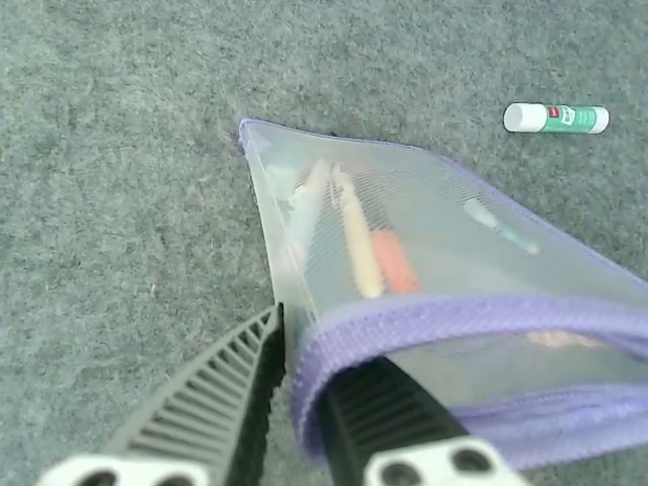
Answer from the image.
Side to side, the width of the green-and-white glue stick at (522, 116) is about 1.9 centimetres.
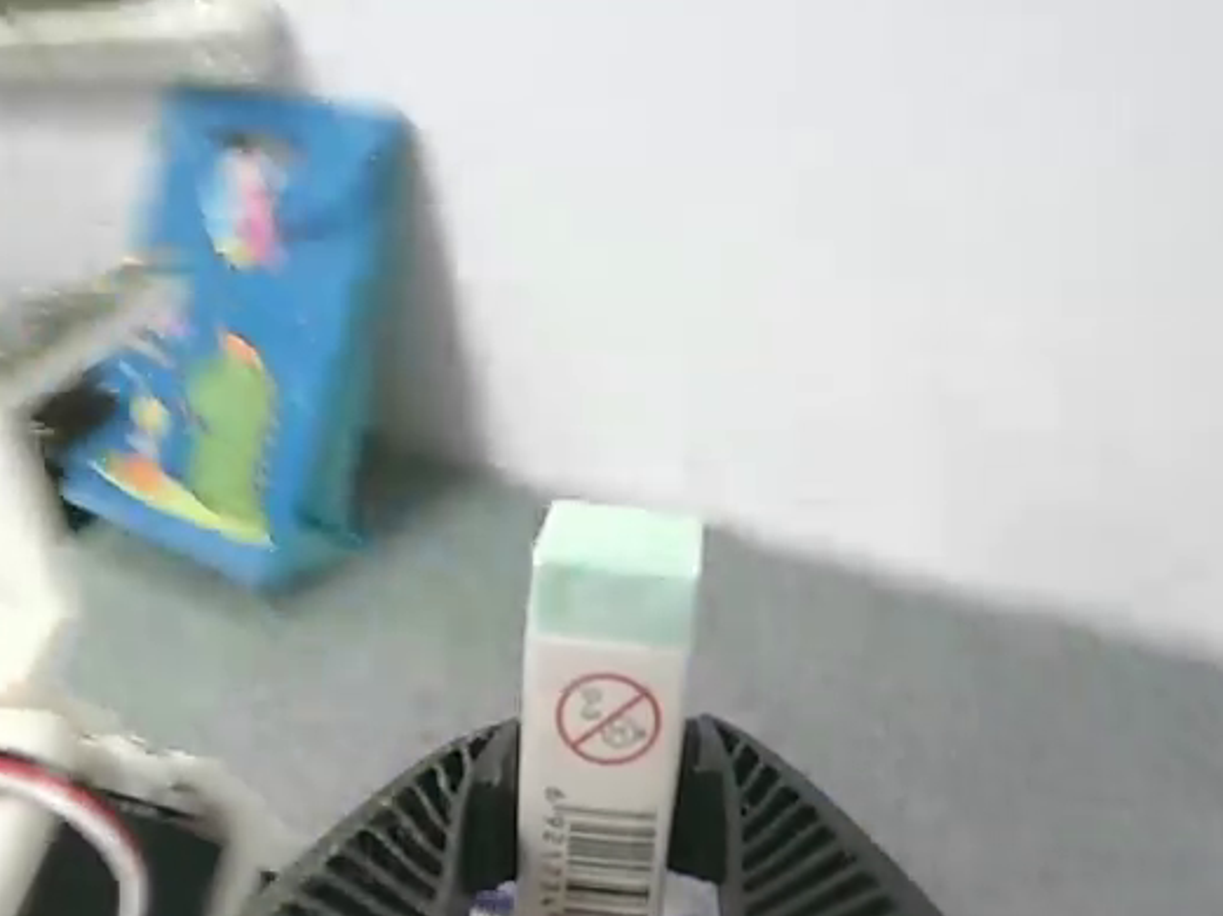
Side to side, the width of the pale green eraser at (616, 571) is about 1.6 centimetres.
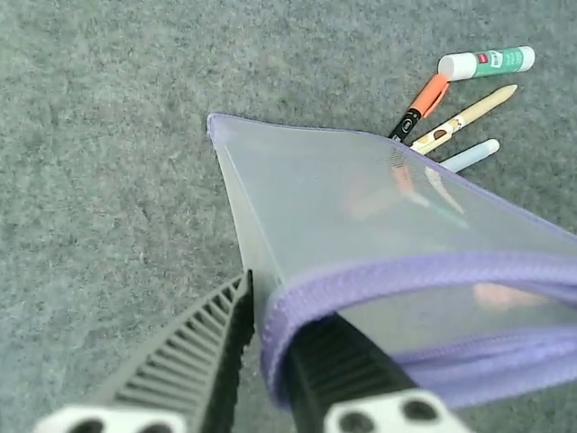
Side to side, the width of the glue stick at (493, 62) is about 1.8 centimetres.
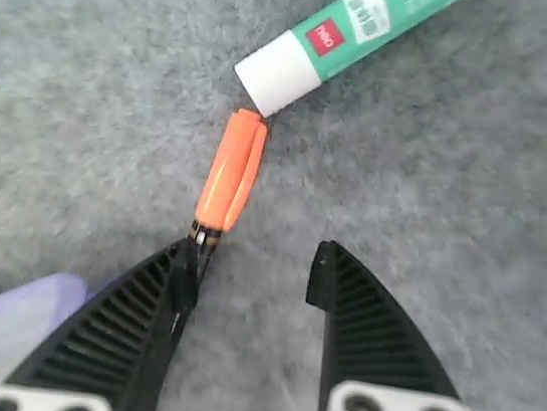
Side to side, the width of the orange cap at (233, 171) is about 1.5 centimetres.
